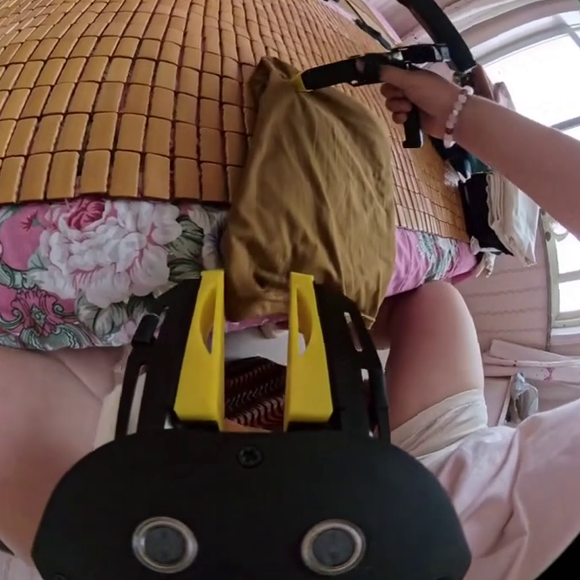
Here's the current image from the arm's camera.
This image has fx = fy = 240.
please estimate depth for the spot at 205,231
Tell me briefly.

Looks like 7.8 in.

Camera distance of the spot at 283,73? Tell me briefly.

Roughly 9.1 in.

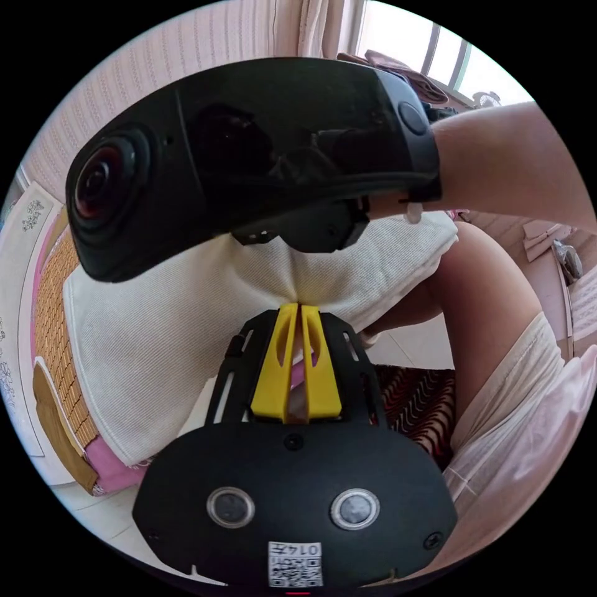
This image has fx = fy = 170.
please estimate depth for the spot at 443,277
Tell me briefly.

Looks like 11.1 in.

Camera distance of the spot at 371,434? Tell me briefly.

Roughly 1.8 in.

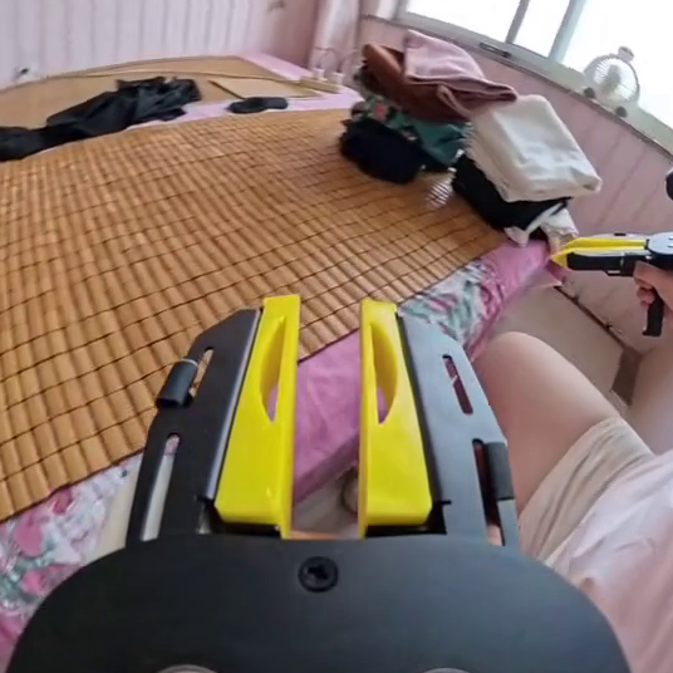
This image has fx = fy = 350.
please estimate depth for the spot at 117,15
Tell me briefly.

Looks like 46.9 in.

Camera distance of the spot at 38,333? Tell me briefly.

Roughly 16.2 in.

